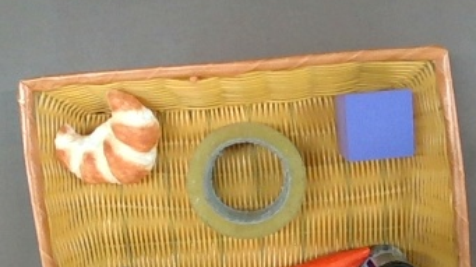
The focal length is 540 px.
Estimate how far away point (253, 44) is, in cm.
55.0
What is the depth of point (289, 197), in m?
0.52
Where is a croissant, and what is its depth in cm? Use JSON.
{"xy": [119, 153], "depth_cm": 50.9}
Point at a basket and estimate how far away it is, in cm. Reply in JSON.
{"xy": [97, 229], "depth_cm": 56.3}
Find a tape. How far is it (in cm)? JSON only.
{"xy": [233, 222], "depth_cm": 52.0}
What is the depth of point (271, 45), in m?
0.55
